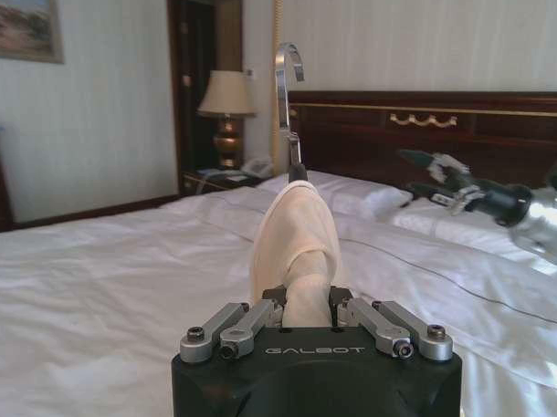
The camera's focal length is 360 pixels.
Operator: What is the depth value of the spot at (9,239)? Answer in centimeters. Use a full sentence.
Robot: In this image, the depth of the spot at (9,239) is roughly 136.2 centimeters.
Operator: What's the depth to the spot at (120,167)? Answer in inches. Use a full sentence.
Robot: Looking through the camera, the spot at (120,167) is about 141.9 inches away.
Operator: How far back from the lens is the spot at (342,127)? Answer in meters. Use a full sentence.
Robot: From where the picture was taken, the spot at (342,127) is about 2.267 meters away.
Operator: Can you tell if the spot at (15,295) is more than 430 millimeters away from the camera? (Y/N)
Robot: Y.
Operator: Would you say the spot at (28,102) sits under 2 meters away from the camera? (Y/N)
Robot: N.
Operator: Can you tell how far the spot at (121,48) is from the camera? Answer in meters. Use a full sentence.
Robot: The spot at (121,48) sits 3.382 meters from the camera.
